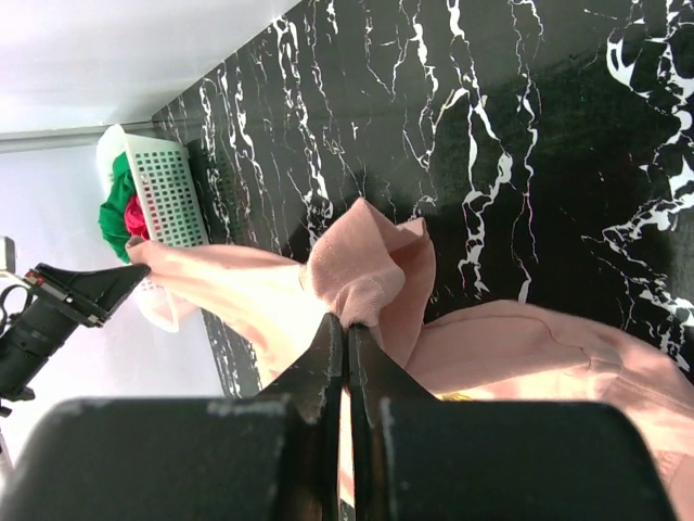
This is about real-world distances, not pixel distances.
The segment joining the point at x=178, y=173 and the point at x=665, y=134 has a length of 0.676 metres.
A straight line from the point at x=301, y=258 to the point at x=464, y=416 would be 0.512 metres long.
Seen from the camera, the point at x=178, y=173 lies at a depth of 0.712 metres.
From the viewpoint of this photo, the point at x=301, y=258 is 0.540 metres away.
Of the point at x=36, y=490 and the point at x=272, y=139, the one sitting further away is the point at x=272, y=139.
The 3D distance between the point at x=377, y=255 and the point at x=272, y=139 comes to 0.397 metres.
